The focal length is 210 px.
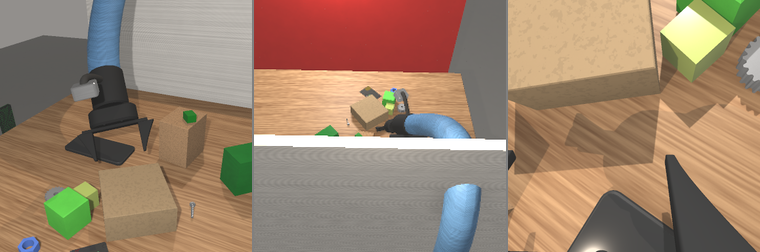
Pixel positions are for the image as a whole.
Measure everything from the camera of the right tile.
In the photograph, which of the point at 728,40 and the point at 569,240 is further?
the point at 569,240

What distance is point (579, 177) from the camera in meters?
0.169

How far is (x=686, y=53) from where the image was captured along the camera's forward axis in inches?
5.31

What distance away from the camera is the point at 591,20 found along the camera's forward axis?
13.3 cm

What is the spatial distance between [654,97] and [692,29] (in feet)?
0.181

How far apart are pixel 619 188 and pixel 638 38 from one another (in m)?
0.107

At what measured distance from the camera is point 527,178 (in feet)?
0.582

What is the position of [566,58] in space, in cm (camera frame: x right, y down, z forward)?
(-4.1, -4.1, 13.2)

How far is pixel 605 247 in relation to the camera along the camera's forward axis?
149 millimetres

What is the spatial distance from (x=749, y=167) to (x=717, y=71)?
0.074m

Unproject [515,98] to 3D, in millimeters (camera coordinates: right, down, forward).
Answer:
(-85, -19, 152)

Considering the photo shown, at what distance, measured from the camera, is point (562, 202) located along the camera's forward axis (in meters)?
0.169

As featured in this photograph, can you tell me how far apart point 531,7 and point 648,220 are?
16.5 cm

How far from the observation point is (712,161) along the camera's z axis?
0.153 m

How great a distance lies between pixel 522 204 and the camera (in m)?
0.175

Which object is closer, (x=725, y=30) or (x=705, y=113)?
(x=725, y=30)
